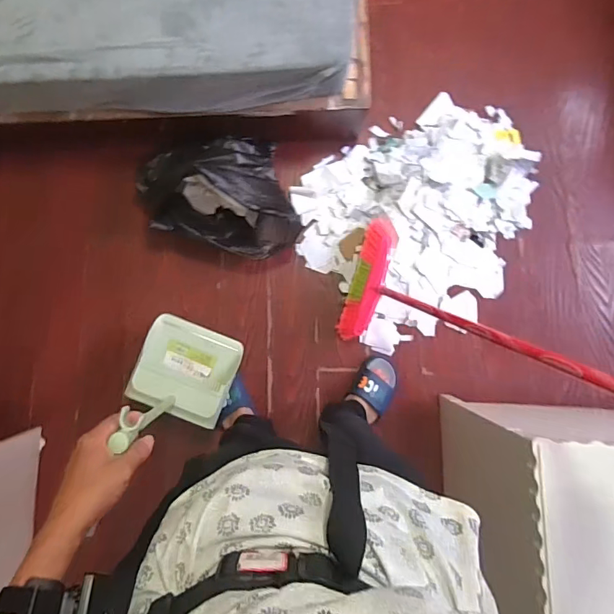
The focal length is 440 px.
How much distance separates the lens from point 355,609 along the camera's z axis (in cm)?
30.5

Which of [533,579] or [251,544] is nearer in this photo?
[251,544]

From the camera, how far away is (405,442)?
1383 mm

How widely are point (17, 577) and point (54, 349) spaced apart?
3.762 feet

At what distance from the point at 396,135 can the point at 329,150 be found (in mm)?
219

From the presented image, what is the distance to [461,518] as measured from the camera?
0.472 m

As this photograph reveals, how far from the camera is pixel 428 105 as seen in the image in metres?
1.441

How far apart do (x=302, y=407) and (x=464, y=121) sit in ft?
3.361

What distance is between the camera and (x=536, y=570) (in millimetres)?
867

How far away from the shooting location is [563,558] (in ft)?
2.970

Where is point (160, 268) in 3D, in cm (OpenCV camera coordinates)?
(-48.2, -13.1, 137.7)

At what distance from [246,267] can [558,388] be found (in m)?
0.964

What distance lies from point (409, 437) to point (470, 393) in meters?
0.227

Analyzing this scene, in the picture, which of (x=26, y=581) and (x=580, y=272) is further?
(x=580, y=272)

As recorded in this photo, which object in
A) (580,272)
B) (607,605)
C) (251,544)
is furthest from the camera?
(580,272)

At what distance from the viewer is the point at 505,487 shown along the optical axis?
950mm

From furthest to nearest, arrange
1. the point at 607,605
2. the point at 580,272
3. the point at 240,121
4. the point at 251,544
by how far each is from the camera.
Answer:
the point at 580,272 > the point at 240,121 > the point at 607,605 > the point at 251,544

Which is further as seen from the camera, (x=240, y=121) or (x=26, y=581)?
(x=240, y=121)

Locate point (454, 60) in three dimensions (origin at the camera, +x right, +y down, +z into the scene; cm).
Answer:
(51.1, -87.9, 152.9)

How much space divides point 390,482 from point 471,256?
1.063 metres

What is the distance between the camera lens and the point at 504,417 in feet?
4.521

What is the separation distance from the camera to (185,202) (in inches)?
50.24

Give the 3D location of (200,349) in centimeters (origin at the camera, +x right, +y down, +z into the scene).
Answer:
(-31.7, 11.3, 127.8)
